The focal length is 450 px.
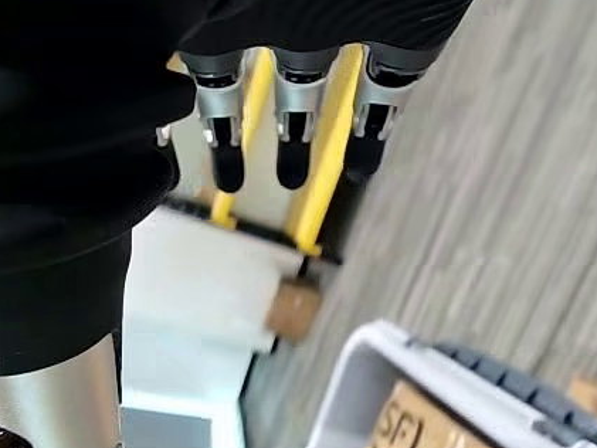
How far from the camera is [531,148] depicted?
0.931 meters

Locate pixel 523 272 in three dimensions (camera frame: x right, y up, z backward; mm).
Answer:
(417, -94, -852)

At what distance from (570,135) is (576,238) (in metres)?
0.199

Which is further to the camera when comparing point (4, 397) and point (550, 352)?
point (550, 352)

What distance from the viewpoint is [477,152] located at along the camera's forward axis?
3.562 ft

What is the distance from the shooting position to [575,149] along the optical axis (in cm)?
83.0

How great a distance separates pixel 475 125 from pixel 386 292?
48.7 cm

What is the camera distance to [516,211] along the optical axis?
35.88 inches

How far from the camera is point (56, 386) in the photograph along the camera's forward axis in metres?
0.066

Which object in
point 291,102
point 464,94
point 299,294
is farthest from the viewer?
point 299,294

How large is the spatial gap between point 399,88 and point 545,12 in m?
1.079

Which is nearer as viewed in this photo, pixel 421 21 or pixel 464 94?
pixel 421 21

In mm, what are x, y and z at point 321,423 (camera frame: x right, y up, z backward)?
(25, -216, -467)

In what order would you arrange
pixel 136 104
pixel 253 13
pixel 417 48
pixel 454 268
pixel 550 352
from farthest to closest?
pixel 454 268, pixel 550 352, pixel 417 48, pixel 253 13, pixel 136 104

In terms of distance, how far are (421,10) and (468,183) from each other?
3.475 feet

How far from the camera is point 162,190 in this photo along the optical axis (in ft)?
0.215

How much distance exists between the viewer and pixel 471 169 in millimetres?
1091

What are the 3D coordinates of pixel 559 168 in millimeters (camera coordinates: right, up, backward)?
(468, 97, -849)

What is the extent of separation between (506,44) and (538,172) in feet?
1.248

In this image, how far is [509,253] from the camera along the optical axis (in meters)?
0.896

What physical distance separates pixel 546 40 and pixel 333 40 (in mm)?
1078

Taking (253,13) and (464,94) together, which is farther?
(464,94)

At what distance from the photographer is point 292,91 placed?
0.155 m
